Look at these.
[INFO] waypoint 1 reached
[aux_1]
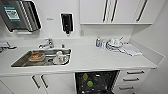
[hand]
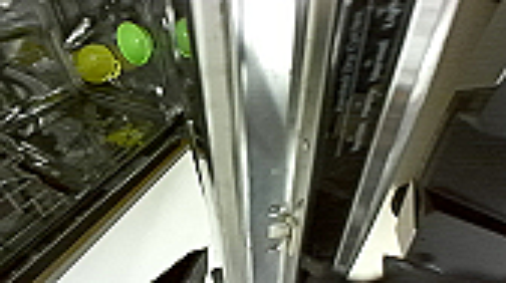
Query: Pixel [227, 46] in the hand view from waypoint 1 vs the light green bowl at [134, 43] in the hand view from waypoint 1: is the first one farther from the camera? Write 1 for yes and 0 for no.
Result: 0
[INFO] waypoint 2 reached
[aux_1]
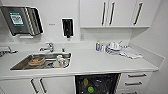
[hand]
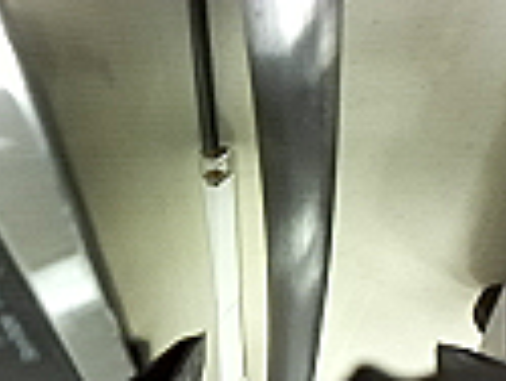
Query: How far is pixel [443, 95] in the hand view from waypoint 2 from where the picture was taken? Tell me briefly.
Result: 63.0 cm.
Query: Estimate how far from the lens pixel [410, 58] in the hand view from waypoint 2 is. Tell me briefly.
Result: Roughly 62.9 cm.
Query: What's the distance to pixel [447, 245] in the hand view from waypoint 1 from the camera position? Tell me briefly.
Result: 57.6 cm from the camera.
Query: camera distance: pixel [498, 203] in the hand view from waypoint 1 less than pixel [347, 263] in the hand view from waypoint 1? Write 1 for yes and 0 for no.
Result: 0
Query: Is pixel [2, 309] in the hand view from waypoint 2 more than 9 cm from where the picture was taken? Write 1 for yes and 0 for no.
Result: 1
